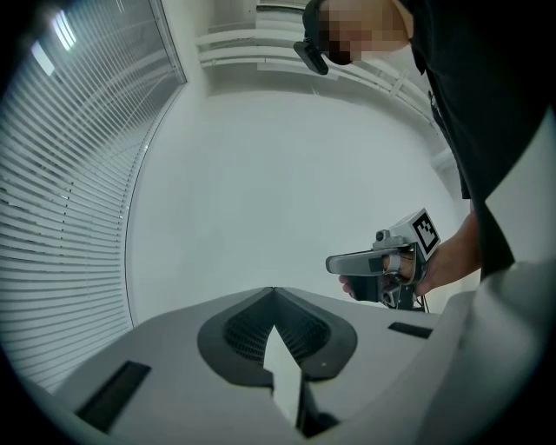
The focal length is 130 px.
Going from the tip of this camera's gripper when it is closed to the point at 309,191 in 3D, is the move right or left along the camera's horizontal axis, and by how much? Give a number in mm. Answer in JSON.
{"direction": "right", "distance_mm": 196}

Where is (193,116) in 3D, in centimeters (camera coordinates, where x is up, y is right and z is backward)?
(84.3, -67.2, -77.8)

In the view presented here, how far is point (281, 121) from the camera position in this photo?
0.902 metres

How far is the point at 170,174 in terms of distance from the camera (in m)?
0.663

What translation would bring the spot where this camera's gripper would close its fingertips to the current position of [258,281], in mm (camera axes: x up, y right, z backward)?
(-268, -108, -555)

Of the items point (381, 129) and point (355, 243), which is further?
point (381, 129)

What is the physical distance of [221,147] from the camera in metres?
0.811

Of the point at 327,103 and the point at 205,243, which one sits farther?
the point at 327,103

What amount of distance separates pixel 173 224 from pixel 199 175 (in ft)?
1.157

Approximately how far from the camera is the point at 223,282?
64.5cm

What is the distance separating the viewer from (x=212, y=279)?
0.643 metres

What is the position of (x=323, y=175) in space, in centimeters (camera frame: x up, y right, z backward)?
(31.3, 31.3, -82.7)

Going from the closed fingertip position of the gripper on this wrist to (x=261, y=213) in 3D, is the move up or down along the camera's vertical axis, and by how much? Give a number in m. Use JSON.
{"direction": "up", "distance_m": 0.100}

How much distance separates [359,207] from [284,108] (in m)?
1.039

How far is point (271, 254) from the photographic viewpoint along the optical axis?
699 millimetres

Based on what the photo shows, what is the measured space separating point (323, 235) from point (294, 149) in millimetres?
626

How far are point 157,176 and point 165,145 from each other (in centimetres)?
20.4

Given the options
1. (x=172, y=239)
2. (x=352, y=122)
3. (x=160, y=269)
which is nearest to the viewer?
(x=160, y=269)

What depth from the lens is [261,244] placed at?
705mm

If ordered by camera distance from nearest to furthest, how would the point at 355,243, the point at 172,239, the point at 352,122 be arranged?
the point at 172,239
the point at 355,243
the point at 352,122

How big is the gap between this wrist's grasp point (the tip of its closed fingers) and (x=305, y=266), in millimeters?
639

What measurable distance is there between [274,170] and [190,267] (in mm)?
766

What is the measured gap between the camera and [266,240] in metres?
0.712

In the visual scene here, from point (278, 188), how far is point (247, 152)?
34.0 cm

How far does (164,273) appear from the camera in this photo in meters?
0.557

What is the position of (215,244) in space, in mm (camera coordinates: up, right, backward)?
(-129, -339, -683)

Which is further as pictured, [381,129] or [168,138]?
[381,129]
